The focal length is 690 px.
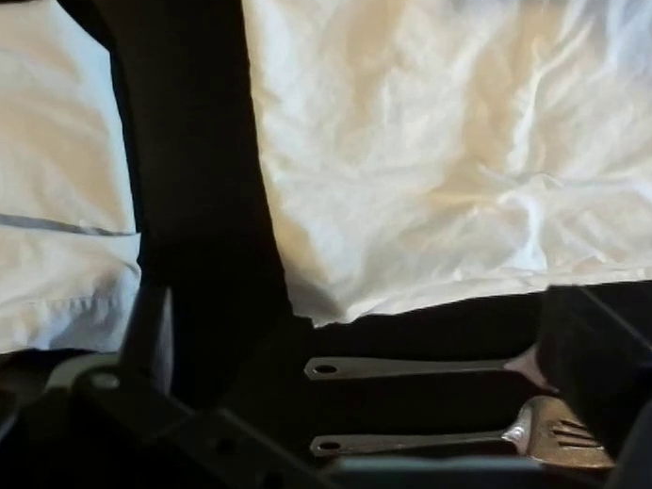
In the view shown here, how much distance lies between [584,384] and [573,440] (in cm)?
44.4

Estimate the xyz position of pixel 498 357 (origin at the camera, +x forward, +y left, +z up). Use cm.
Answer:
(53.5, -12.5, -8.3)

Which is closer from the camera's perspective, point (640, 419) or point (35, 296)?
point (640, 419)

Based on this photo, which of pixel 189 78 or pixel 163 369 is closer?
pixel 163 369

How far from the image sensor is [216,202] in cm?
45.9

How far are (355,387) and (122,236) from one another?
208 mm

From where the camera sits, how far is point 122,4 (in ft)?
1.332

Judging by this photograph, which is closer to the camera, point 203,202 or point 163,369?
point 163,369

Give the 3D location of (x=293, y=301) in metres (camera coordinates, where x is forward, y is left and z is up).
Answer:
(0.464, 0.022, -0.038)

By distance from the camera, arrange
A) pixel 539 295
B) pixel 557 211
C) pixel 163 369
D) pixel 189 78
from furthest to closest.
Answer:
pixel 539 295 → pixel 557 211 → pixel 189 78 → pixel 163 369

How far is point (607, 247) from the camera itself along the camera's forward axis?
481mm

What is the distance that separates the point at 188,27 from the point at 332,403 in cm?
29.1

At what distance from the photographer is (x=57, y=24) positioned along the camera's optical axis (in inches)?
15.75

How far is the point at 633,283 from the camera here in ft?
1.733

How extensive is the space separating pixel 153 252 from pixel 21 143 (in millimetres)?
113

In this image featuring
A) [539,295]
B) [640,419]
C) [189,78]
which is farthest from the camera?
[539,295]

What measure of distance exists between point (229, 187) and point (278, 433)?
0.653 ft

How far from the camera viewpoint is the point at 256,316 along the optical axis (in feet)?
1.620

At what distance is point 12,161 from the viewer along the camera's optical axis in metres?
0.423

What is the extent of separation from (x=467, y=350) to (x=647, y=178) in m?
0.166

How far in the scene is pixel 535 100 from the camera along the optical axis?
1.475 ft

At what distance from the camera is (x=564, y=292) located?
0.528 ft

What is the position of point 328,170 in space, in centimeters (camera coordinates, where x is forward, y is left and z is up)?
(44.5, -0.1, 4.8)
